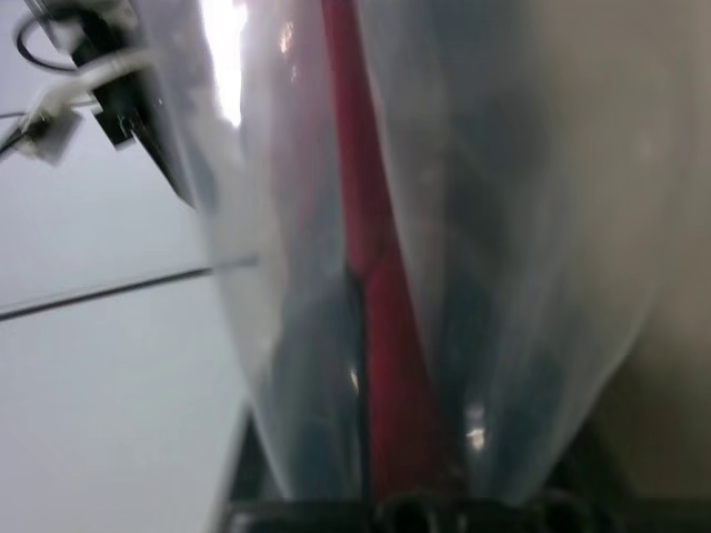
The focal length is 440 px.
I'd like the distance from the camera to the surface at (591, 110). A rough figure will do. 14 cm
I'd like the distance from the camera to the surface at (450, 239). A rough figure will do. 15 cm
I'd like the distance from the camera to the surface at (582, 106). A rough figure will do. 14 cm
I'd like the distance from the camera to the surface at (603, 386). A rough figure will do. 11 cm
